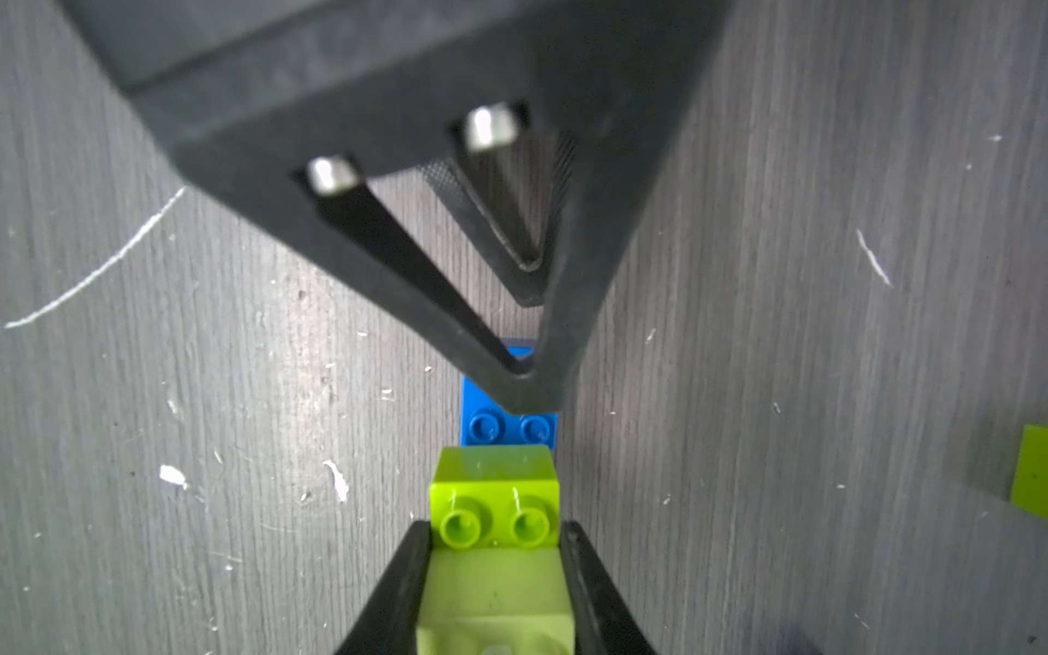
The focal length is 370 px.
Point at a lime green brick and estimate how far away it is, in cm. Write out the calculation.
Position in the image: (496, 487)
Opposite edges: (430, 498), (558, 495)
Size in the image = √((558 − 430)² + (498 − 495)²) = 128 px
Actual size ≈ 3.1 cm
Distance from the camera = focal length × actual size / size in the image = 370 × 3.1 / 128 = 9.0 cm
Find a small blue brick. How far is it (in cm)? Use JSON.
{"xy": [489, 426], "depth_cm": 11.7}
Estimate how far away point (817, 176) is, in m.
0.130
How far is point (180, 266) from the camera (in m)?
0.129
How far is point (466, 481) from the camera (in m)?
0.089
